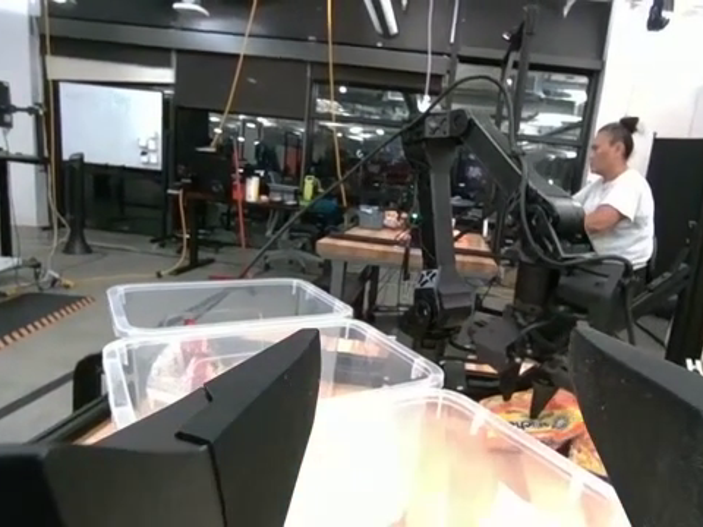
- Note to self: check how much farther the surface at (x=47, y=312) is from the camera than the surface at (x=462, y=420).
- 3.02 metres
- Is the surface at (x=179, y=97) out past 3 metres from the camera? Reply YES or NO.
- YES
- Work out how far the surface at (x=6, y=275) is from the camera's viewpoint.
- 3.82 metres
